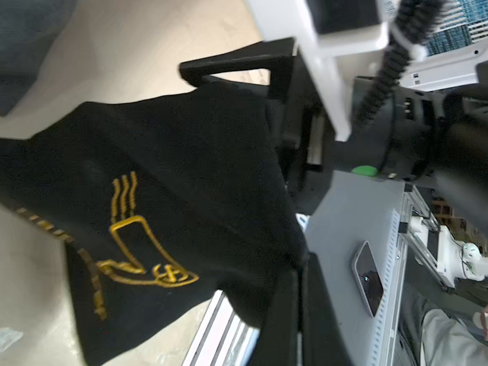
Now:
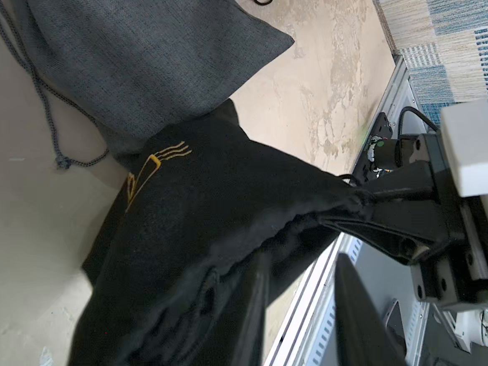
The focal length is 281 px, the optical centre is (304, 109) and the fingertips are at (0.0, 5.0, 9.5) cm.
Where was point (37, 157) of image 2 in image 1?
out of view
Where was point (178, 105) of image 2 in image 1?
[2, 0]
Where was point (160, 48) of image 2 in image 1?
out of view
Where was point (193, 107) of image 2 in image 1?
[25, 3]
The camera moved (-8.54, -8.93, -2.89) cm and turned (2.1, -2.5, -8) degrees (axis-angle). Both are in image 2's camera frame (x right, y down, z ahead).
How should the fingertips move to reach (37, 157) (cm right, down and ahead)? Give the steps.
Match in image 1: out of view, so can't triangulate
Depth by eye ≈ 22.3 cm
Right of the camera ≈ -21.2 cm
Down from the camera ≈ 3.6 cm
Offset = (right, down, depth) − fingertips = (-21.2, 3.6, 22.3) − (0.0, 5.0, 9.5) = (-21.2, -1.4, 12.8) cm
Between the fingers? no
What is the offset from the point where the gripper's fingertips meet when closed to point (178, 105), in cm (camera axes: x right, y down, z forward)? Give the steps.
Match in image 1: (2, 0)
Lens distortion: small
Without the rotation = (2, 0) rotated by (-2.1, 2.5, 8) degrees = (48, -22)
Disparity in x = 48 − 178 = -130 px
Pixels from centre = 48 − 304 = -256 px
Depth = (focal length × move right − pixels from centre × move ahead) ÷ disparity = (281 × (-8.54) − (-256) × (-2.89)) ÷ (-130) = (-2399.74 − 739.84) ÷ (-130) = -3139.58 ÷ (-130) = 24.2 cm
Right of the camera = (x − centre x) × depth ÷ focal length = (178 − 304) × 24.2 ÷ 281 = -10.9 cm
Down from the camera = (y − centre y) × depth ÷ focal length = (105 − 109) × 24.2 ÷ 281 = -0.3 cm
Offset = (right, down, depth) − fingertips = (-10.9, -0.3, 24.2) − (0.0, 5.0, 9.5) = (-10.9, -5.3, 14.7) cm
Between the fingers? no
